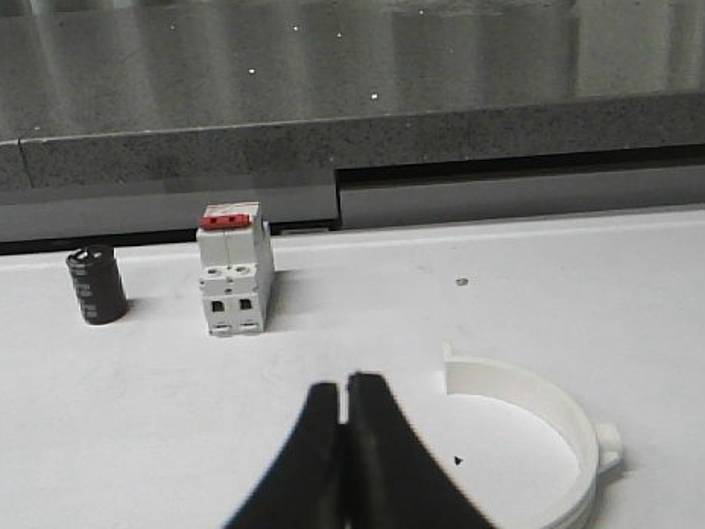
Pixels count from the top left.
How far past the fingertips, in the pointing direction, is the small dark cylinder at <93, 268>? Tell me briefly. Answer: Something like 34.3 centimeters.
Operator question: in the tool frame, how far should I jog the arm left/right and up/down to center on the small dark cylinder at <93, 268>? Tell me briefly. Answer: Go 16.4 centimeters to the left and 12.0 centimeters down.
